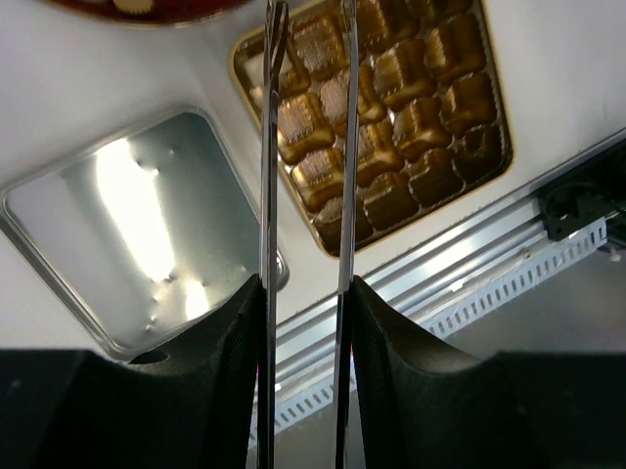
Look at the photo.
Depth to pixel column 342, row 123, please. 29.2 centimetres
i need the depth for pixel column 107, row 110 28.7 centimetres
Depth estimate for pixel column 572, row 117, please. 38.0 centimetres
